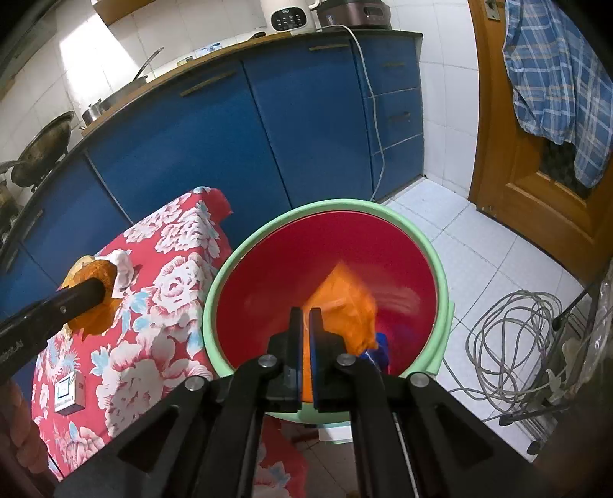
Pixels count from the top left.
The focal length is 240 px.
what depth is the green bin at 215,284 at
24.8 cm, roughly.
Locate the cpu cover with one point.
The camera can't see the cpu cover from here.
